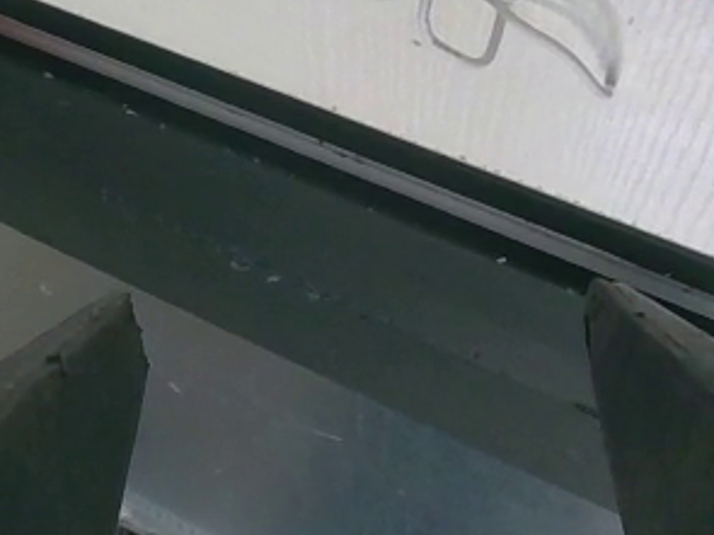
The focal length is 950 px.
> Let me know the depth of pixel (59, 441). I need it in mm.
Estimated at 110 mm.
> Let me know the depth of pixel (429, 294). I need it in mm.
Estimated at 348 mm.
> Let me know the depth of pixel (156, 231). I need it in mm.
Estimated at 409 mm.
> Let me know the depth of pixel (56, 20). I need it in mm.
Estimated at 342 mm.
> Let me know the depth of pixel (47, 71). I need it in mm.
Estimated at 363 mm.
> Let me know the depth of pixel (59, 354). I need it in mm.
Estimated at 113 mm.
